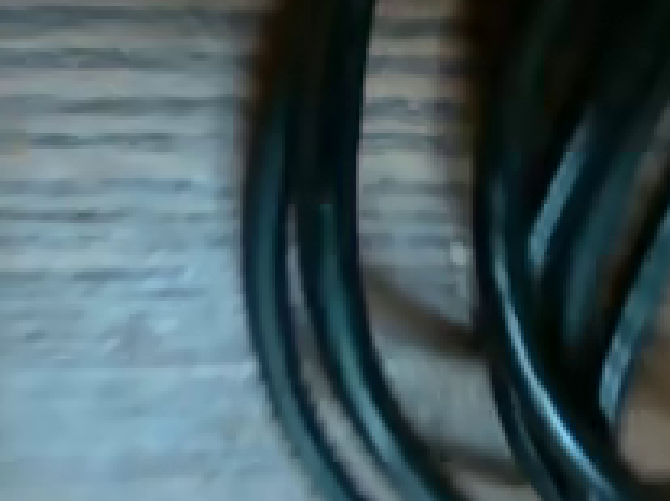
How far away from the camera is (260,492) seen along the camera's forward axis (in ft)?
0.37

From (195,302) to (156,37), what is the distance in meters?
0.03

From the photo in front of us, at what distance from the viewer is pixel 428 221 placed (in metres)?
0.10

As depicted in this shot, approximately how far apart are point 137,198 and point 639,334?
0.05m

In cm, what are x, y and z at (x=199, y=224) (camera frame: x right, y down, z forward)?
(-1.2, -0.2, 9.5)

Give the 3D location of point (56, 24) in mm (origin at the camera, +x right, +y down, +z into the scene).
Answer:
(-22, -18, 84)

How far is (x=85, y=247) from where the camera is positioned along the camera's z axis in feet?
0.31

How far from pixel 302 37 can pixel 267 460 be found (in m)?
0.05

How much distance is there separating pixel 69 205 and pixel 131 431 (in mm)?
26

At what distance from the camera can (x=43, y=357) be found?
100 mm

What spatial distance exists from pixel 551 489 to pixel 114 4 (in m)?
0.07

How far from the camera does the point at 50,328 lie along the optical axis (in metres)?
0.10

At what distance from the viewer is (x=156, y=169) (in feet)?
0.30

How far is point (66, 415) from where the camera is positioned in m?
0.10

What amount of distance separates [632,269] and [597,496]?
0.03m

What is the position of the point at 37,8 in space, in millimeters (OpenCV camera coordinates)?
(-23, -19, 83)

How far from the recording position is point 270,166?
0.301ft

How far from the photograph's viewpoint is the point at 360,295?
9.9 centimetres
